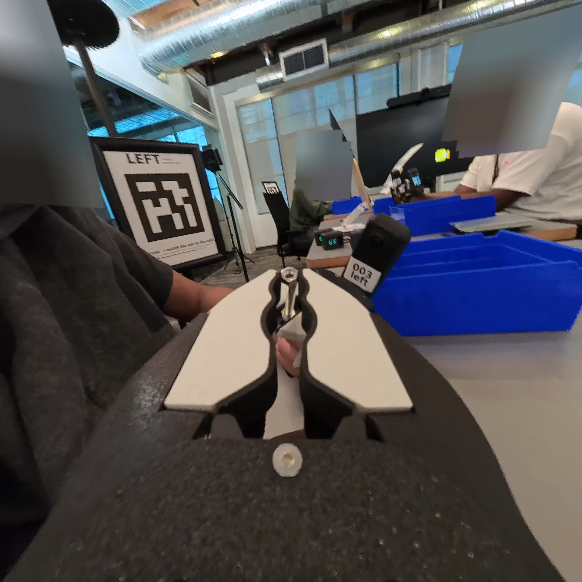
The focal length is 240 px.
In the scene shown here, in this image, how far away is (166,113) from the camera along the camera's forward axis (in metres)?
3.902

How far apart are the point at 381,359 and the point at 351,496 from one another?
39 millimetres

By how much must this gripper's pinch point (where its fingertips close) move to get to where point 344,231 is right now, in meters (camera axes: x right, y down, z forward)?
(0.281, -0.301, 1.130)

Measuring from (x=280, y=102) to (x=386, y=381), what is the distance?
224.07 inches

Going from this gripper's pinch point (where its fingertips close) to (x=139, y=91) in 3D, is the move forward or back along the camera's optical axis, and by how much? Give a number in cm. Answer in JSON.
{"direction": "forward", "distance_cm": 270.8}

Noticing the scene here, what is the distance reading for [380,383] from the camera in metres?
0.069

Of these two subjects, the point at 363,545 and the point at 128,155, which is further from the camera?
the point at 128,155

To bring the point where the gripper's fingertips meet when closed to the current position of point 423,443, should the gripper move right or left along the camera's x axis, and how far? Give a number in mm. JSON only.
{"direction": "right", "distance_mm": 31}

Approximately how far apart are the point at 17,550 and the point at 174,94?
463.5 centimetres

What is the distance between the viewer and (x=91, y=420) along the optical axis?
0.233m

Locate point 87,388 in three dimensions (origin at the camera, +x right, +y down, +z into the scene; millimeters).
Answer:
(-213, 102, 255)

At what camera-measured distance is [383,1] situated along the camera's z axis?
3189mm

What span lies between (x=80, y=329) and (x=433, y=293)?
428 millimetres

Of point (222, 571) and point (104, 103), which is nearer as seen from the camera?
point (222, 571)

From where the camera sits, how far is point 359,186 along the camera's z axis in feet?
3.808

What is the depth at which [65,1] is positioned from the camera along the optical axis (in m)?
1.058

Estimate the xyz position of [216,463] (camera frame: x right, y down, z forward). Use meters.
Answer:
(-0.015, 0.034, 0.049)

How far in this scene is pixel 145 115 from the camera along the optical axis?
3861 millimetres

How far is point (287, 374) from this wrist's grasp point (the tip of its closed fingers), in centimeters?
23.2

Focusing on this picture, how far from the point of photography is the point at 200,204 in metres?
0.664

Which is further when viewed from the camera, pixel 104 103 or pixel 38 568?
pixel 104 103

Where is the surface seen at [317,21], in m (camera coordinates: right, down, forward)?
(0.357, -3.636, 3.289)

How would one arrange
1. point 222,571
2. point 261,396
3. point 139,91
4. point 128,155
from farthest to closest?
point 139,91 → point 128,155 → point 261,396 → point 222,571

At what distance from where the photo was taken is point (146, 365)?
0.240 ft

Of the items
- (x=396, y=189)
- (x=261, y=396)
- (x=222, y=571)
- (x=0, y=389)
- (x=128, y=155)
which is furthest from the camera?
(x=396, y=189)

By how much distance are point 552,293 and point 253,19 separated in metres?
3.707

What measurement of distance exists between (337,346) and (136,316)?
31.2cm
